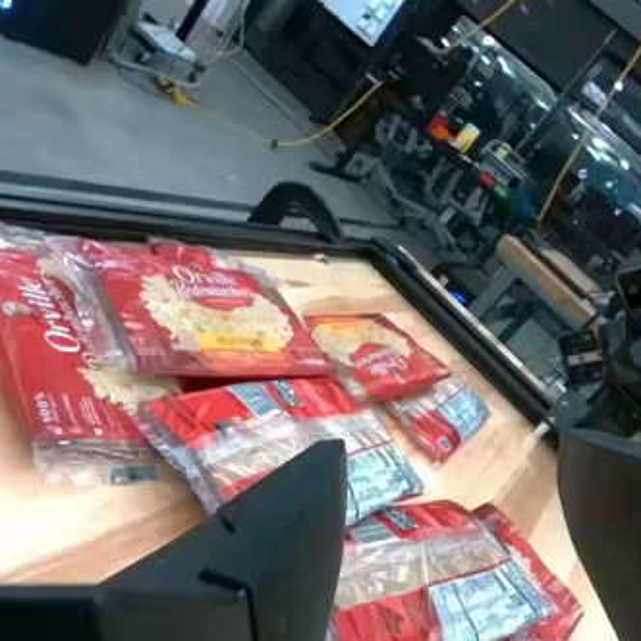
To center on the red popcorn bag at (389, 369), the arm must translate left.
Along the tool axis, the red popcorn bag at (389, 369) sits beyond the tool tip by 0.376 m.
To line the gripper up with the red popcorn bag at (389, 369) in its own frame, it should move 0.014 m to the left and 0.130 m down.
